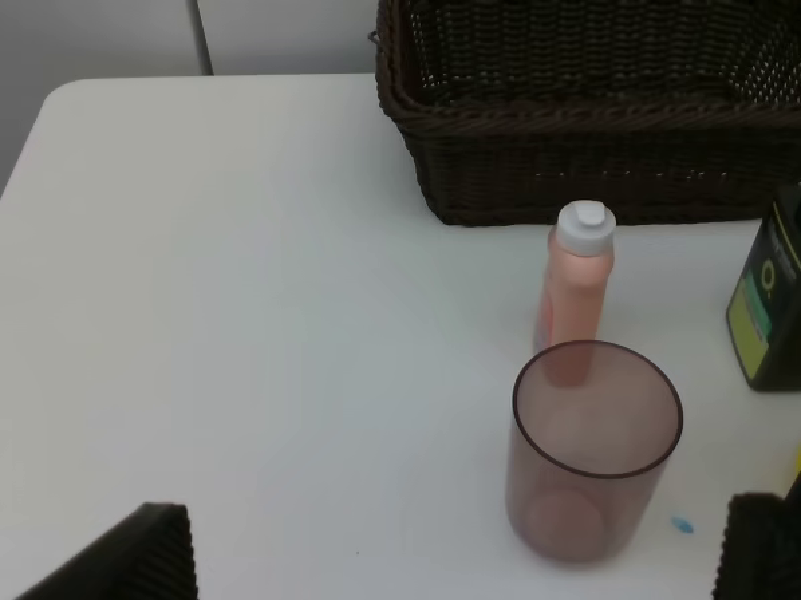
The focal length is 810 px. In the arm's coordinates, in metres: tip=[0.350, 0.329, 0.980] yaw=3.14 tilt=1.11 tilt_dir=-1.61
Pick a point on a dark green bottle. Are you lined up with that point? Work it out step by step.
Dark green bottle: at (789, 308)
Going straight down, the gripper lands: below the picture
Error right in the picture ≈ 0.188 m
Error up in the picture ≈ 0.212 m
Picture right, in the arm's axes = (cos(yaw), sin(yaw)) = (cos(3.14), sin(3.14)) = (-1.000, 0.002)
Picture up, in the arm's axes = (-sin(yaw), cos(yaw)) = (-0.002, -1.000)
Move = error right × picture right + error up × picture up = 0.188 × (-1.000, 0.002) + 0.212 × (-0.002, -1.000) = (-0.188, -0.212) m
Target = tip + move = (0.350, 0.329) + (-0.188, -0.212) = (0.162, 0.117) m
Distance to move = √((-0.188)² + (-0.212)²) = 0.283 m
Lined up (within 0.02 m)? 0.283 ≥ 0.02, so no
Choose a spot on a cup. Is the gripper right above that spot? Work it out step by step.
Cup: at (596, 456)
Going straight down, the gripper lands: below the picture
Error right in the picture ≈ 0.087 m
Error up in the picture ≈ 0.142 m
Picture right, in the arm's axes = (cos(yaw), sin(yaw)) = (cos(3.14), sin(3.14)) = (-1.000, 0.002)
Picture up, in the arm's axes = (-sin(yaw), cos(yaw)) = (-0.002, -1.000)
Move = error right × picture right + error up × picture up = 0.087 × (-1.000, 0.002) + 0.142 × (-0.002, -1.000) = (-0.087, -0.142) m
Target = tip + move = (0.350, 0.329) + (-0.087, -0.142) = (0.263, 0.187) m
Distance to move = √((-0.087)² + (-0.142)²) = 0.167 m
Lined up (within 0.02 m)? 0.167 ≥ 0.02, so no
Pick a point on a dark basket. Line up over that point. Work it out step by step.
Dark basket: at (603, 174)
Going straight down, the gripper lands: below the picture
Error right in the picture ≈ 0.121 m
Error up in the picture ≈ 0.355 m
Picture right, in the arm's axes = (cos(yaw), sin(yaw)) = (cos(3.14), sin(3.14)) = (-1.000, 0.002)
Picture up, in the arm's axes = (-sin(yaw), cos(yaw)) = (-0.002, -1.000)
Move = error right × picture right + error up × picture up = 0.121 × (-1.000, 0.002) + 0.355 × (-0.002, -1.000) = (-0.122, -0.355) m
Target = tip + move = (0.350, 0.329) + (-0.122, -0.355) = (0.228, -0.026) m
Distance to move = √((-0.122)² + (-0.355)²) = 0.375 m
Lined up to begin with (within 0.02 m)? 0.375 ≥ 0.02, so no
